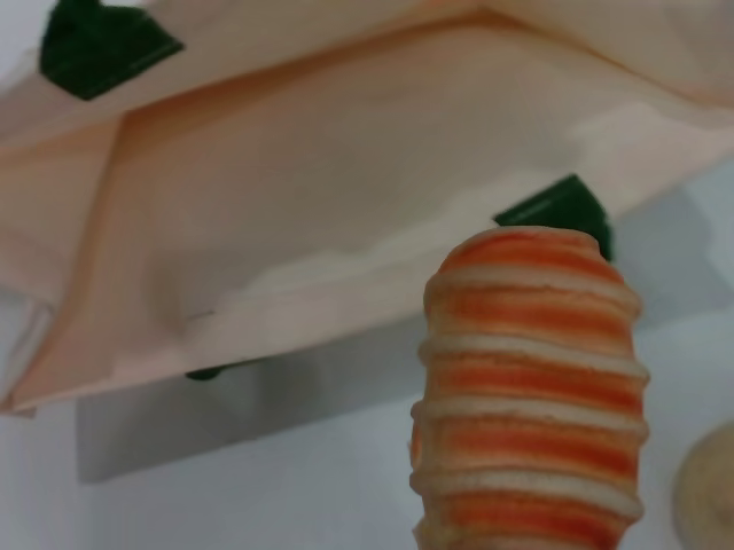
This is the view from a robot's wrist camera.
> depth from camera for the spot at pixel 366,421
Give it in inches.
12.7 in
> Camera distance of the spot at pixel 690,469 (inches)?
11.5 in
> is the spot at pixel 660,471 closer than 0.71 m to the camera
Yes
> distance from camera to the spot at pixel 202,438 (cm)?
32.3 cm
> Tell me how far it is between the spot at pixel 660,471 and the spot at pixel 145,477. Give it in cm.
22.8 cm
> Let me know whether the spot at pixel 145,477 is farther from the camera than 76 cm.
No
